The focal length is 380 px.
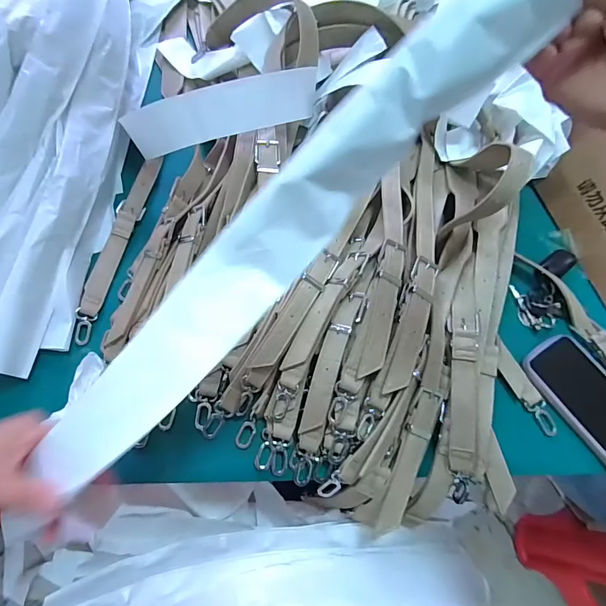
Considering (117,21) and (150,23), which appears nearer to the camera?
(117,21)

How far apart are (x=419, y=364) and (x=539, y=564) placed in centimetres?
98.6

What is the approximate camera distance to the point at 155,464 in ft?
1.275

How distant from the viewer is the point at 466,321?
0.470m

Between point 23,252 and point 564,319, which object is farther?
point 564,319

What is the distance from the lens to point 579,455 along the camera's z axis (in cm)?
48.1

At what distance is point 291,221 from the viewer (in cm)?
24.7

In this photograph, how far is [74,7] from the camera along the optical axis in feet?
1.527

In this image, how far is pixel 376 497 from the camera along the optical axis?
1.365ft

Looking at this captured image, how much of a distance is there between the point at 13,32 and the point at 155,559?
629 millimetres

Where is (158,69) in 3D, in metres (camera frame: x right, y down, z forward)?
(-0.262, -0.418, 0.650)

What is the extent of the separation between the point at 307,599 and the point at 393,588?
0.096 m

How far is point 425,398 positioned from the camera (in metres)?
0.422

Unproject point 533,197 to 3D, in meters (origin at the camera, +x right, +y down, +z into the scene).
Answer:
(0.357, -0.169, 0.660)

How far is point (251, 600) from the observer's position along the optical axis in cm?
34.8

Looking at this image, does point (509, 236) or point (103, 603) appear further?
point (509, 236)

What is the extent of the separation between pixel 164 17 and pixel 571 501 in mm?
1419

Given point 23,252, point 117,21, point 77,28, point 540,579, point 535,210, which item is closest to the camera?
point 23,252

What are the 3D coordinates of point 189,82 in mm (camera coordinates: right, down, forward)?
(-201, -381, 634)

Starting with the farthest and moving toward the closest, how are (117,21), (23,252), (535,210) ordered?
(535,210), (117,21), (23,252)

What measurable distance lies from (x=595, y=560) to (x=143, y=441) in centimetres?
110.2

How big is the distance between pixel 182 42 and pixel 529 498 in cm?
145.3

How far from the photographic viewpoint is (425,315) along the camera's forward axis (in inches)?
17.17
